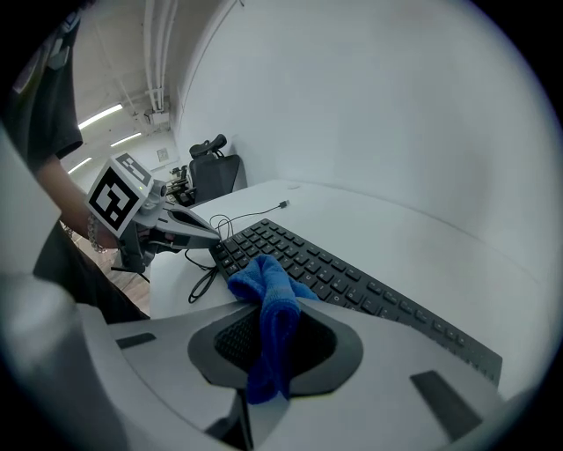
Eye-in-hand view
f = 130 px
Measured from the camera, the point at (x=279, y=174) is 0.686 metres away.
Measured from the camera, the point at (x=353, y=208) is 0.334 metres away.
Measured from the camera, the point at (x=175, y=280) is 0.185 metres away.
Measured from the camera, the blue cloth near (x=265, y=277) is 0.108 metres away.
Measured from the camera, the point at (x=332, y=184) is 0.487 metres away.
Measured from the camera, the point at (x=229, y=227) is 0.317 metres away.
